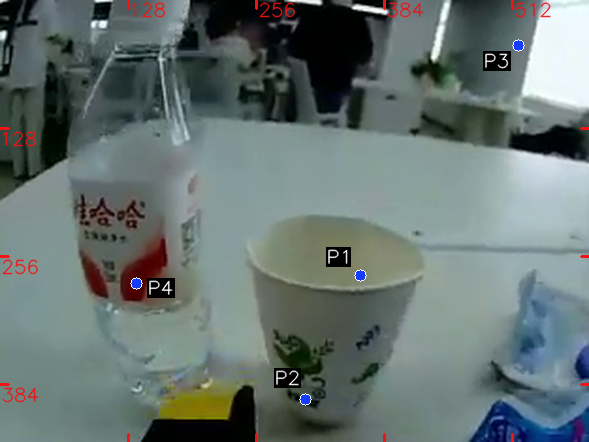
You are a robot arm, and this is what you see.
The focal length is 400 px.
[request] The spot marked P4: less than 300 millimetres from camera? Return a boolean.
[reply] true
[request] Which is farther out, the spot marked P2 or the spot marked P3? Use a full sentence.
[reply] Given the spot marked P2 and the spot marked P3, the farther one from the lens is the spot marked P3.
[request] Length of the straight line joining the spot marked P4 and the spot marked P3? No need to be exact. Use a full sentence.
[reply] In the real scene, the spot marked P4 and the spot marked P3 are separated by 5013 millimetres, point to point.
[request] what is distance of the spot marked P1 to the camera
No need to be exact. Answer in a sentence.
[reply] The camera's distance to the spot marked P1 comes out to 186 millimetres.
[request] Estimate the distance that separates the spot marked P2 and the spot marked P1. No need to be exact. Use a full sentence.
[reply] The distance separating the spot marked P2 and the spot marked P1 is roughly 63 millimetres.
